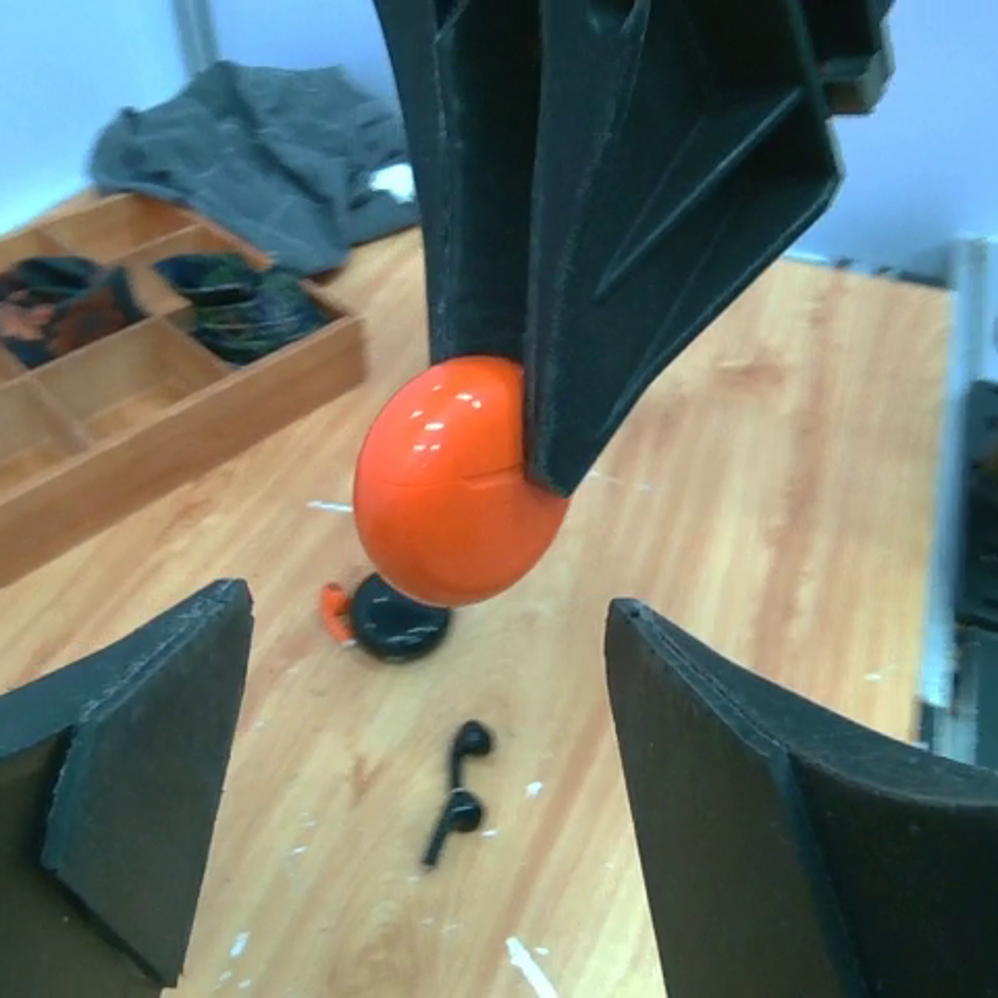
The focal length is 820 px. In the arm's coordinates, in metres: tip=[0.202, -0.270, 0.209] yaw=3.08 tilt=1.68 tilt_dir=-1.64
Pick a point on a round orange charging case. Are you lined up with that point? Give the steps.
Round orange charging case: at (452, 520)
Going straight down, the gripper lands at: (422, 607)
Gap right in the image ~ 0.007 m
Gap up in the image ~ 0.007 m
Image right, in the arm's axes = (cos(yaw), sin(yaw)) = (cos(3.08), sin(3.08)) = (-0.998, 0.062)
Image up, in the arm's axes = (-sin(yaw), cos(yaw)) = (-0.062, -0.998)
Move = gap right * image right + gap up * image up = 0.007 * (-0.998, 0.062) + 0.007 * (-0.062, -0.998) = (-0.007, -0.007) m
Target = tip + move = (0.202, -0.270) + (-0.007, -0.007) = (0.195, -0.277) m
Distance to move = sqrt((-0.007)**2 + (-0.007)**2) = 0.010 m
Lined up (within 0.02 m)? 0.010 < 0.02, so yes
